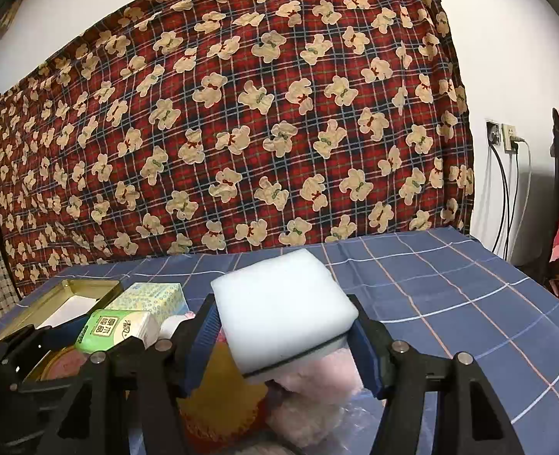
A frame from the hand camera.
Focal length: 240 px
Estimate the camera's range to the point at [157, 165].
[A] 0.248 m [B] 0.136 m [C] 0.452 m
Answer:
C
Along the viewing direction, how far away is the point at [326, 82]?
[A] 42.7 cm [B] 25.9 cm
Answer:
A
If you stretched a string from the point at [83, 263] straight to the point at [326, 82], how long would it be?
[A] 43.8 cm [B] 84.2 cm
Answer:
B
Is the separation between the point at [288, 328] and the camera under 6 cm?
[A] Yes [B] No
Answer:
B
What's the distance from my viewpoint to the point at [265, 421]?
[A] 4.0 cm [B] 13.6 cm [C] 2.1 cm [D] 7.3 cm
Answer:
B
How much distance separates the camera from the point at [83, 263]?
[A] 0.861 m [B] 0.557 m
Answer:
B
